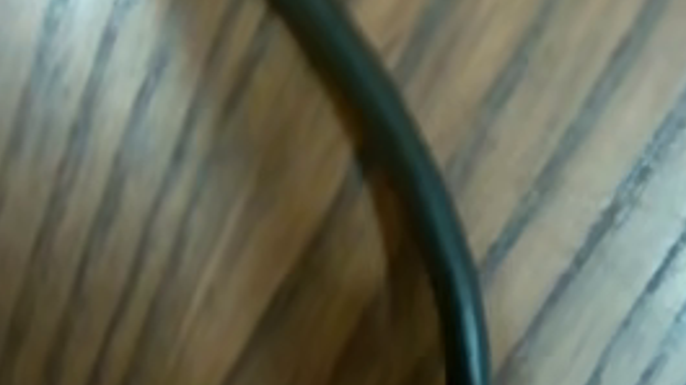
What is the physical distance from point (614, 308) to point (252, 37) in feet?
0.159

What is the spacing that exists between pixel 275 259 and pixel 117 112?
0.072 ft

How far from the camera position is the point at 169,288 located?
89 millimetres

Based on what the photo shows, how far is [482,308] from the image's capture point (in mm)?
88

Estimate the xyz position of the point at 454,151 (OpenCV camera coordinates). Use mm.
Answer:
(11, -4, 87)

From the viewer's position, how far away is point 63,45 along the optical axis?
8.3 centimetres

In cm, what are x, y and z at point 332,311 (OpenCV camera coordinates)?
(-0.1, 1.3, 9.0)

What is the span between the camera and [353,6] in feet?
0.273

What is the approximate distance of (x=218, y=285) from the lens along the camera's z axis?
0.294 ft

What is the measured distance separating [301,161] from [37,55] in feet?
0.091

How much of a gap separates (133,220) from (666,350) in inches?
2.37

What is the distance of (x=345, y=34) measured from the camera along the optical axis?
82 mm

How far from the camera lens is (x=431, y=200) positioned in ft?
0.277

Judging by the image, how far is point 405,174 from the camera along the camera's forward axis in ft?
0.277

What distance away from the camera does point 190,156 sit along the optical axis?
0.086m

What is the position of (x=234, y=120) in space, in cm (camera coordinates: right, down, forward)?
(-1.1, -0.7, 8.5)

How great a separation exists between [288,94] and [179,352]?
3.1 cm
